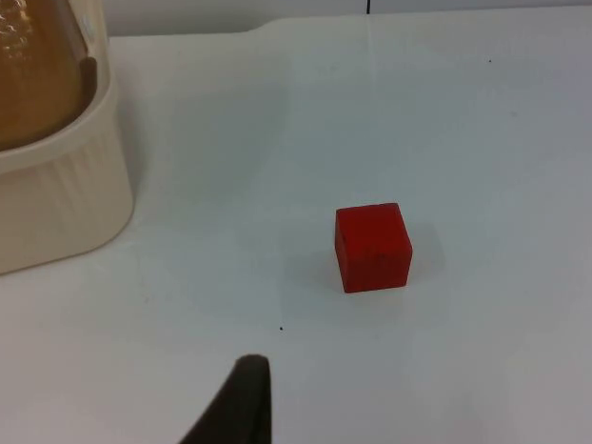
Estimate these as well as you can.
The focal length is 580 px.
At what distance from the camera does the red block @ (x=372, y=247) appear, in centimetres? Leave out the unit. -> 42.7
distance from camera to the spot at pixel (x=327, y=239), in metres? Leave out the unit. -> 0.500
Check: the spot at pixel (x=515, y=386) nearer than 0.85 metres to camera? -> yep
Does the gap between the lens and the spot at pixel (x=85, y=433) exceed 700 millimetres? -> nope
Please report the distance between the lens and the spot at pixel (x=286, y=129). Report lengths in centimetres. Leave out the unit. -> 60.2
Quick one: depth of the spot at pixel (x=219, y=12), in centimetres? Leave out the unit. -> 74.5
